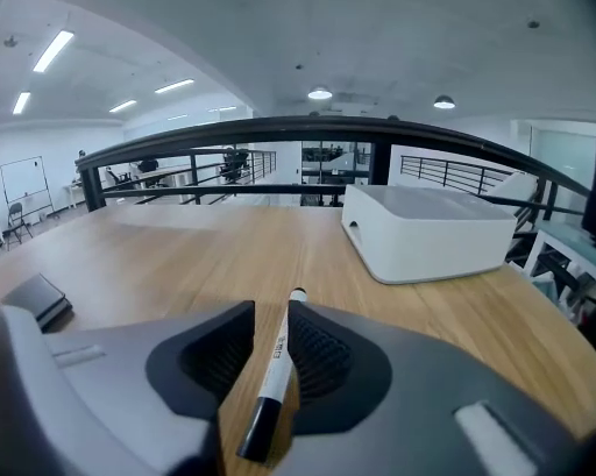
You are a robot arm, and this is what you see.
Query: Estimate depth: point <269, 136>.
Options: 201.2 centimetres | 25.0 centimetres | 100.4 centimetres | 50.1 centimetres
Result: 50.1 centimetres
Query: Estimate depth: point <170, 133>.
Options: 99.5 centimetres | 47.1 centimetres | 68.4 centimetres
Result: 47.1 centimetres
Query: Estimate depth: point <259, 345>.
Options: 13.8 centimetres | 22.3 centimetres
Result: 13.8 centimetres
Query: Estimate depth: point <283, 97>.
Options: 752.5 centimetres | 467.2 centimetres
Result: 467.2 centimetres
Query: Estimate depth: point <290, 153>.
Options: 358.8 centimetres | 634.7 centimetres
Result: 634.7 centimetres
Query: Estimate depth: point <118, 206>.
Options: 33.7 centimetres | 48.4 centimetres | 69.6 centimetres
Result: 48.4 centimetres
